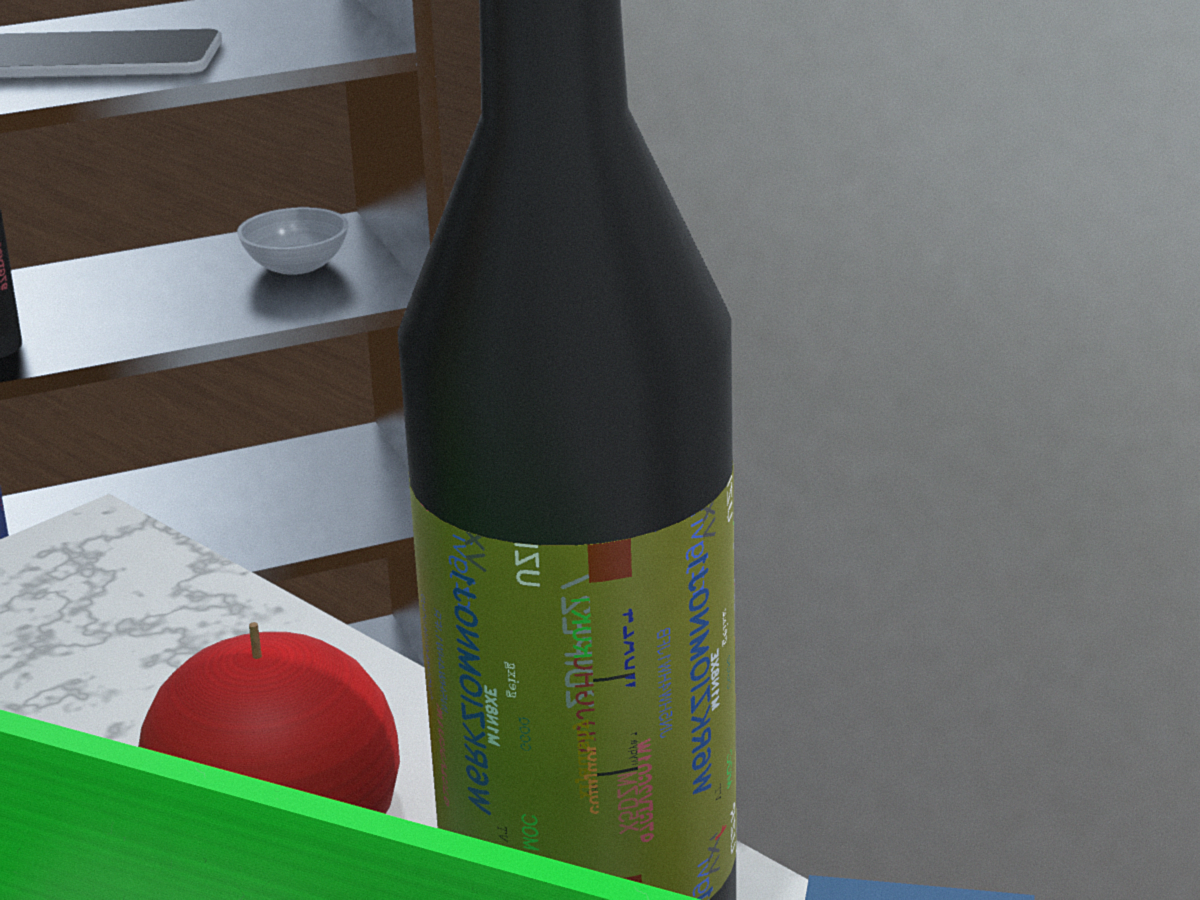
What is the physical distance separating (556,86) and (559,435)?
7.4 cm

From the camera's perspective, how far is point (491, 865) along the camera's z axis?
452 mm

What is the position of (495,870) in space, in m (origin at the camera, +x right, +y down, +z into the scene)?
(-0.020, 0.082, 0.451)

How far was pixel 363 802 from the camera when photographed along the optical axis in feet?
2.042

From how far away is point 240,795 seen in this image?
0.475 metres

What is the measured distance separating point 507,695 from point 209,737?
11.7 centimetres

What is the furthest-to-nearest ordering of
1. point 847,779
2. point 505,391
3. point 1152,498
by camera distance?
1. point 847,779
2. point 1152,498
3. point 505,391

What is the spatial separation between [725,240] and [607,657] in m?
0.418

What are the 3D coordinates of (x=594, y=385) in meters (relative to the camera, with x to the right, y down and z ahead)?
(-0.001, -0.014, 0.491)

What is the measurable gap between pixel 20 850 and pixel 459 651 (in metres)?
0.107

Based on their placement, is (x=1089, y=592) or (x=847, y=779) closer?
(x=1089, y=592)

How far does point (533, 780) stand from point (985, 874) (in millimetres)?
444

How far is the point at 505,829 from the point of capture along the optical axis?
1.797ft

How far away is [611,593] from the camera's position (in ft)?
1.685

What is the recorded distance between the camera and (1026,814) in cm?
90.7

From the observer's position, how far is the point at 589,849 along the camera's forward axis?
545 mm

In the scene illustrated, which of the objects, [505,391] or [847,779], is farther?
[847,779]

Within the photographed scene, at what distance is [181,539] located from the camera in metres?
0.825

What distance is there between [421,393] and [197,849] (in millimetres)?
109

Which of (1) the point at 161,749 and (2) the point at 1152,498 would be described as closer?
(1) the point at 161,749

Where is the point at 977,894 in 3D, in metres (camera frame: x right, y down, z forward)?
(0.090, 0.105, 0.547)

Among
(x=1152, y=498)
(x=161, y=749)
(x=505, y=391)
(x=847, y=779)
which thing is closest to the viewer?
(x=505, y=391)

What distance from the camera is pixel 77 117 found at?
146.9cm
